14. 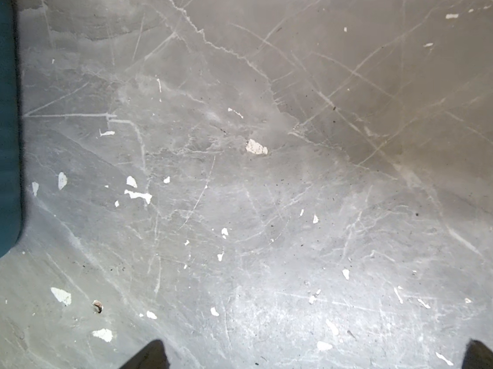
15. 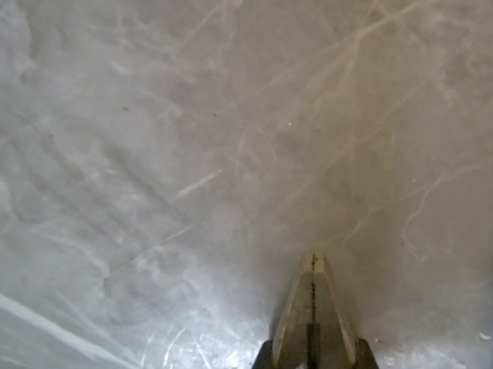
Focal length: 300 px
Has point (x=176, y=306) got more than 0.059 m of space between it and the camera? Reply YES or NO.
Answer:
YES.
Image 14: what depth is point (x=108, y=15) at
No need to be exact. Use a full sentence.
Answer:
Point (x=108, y=15) appears at a camera distance of 0.24 m.
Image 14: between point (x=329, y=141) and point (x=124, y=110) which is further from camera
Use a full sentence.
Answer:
Checking point (x=329, y=141) against point (x=124, y=110), the farther from the camera turns out to be point (x=124, y=110).
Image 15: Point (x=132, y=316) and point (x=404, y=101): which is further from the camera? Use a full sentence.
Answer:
Between point (x=132, y=316) and point (x=404, y=101), the greater distance from the camera belongs to point (x=132, y=316).
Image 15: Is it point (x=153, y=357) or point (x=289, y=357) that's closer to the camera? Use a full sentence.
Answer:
From the camera's viewpoint, the closer of point (x=153, y=357) and point (x=289, y=357) is point (x=289, y=357).
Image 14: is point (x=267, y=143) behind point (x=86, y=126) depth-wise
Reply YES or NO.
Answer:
NO.
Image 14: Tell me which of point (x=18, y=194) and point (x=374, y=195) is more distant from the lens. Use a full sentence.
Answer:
Between point (x=18, y=194) and point (x=374, y=195), the more distant from the lens is point (x=18, y=194).
